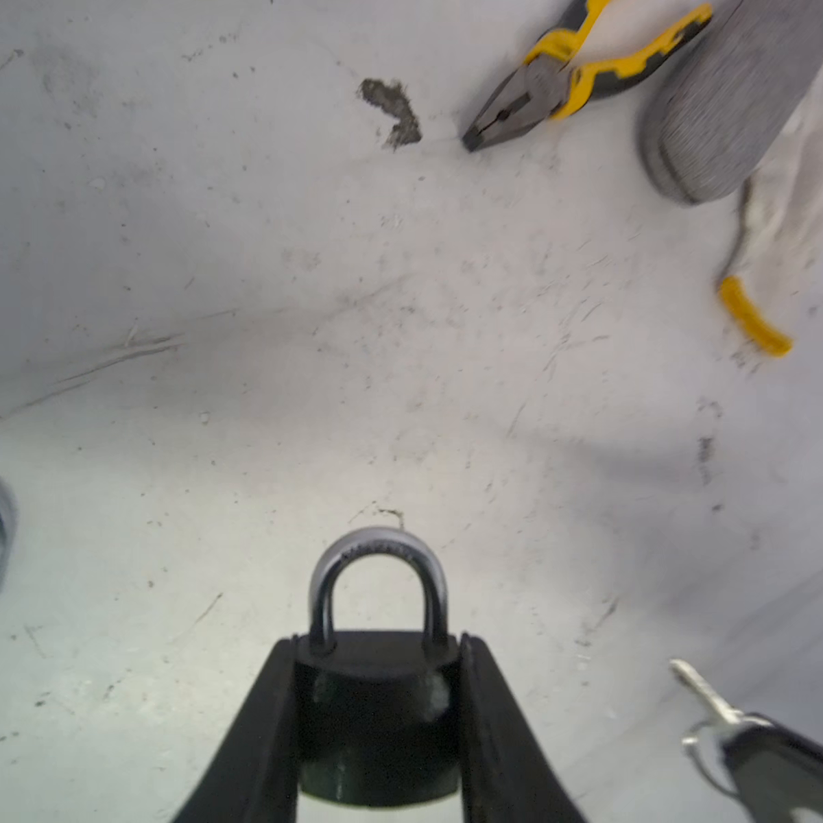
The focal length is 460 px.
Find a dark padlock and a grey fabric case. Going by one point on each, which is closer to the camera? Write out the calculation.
Dark padlock: pixel (377, 681), depth ~ 8.1 cm
Grey fabric case: pixel (720, 110), depth ~ 23.1 cm
Comparison: 8.1 < 23.1
Closer to the camera: dark padlock
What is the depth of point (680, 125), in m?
0.231
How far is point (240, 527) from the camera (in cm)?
18.0
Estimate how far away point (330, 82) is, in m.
0.191
